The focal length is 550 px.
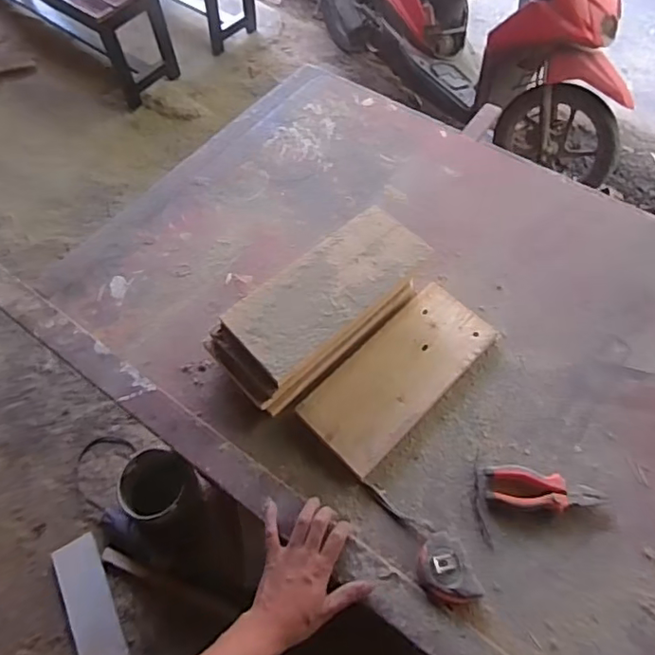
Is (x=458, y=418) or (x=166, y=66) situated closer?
(x=458, y=418)

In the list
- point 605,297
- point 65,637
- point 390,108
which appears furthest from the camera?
point 65,637

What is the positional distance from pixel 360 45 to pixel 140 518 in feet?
7.146

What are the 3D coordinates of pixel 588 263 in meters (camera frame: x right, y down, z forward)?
(0.465, -0.116, 0.965)

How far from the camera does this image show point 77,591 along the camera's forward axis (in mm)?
1597

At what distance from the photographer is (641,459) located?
0.814 metres

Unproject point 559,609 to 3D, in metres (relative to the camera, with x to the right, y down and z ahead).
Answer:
(0.294, 0.352, 0.736)

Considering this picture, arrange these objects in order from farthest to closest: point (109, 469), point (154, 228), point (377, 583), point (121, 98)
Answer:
point (121, 98) > point (109, 469) > point (154, 228) > point (377, 583)

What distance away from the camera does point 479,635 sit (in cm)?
71.2

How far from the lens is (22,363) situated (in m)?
1.948

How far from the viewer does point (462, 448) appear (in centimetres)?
83.5

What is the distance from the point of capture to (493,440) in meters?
0.841

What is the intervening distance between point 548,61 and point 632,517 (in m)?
1.859

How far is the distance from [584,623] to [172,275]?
80.1 cm

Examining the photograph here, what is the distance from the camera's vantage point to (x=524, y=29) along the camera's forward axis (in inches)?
77.00

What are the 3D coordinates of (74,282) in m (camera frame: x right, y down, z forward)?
(-0.449, -0.084, 0.988)

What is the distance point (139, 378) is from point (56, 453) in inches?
43.39

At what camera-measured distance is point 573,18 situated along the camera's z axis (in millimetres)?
1792

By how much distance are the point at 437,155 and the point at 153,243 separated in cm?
60.1

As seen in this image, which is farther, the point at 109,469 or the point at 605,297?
the point at 109,469

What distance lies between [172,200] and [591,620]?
0.948 metres

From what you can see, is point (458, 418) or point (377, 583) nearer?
point (377, 583)

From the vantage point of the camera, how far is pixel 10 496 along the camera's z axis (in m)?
1.694
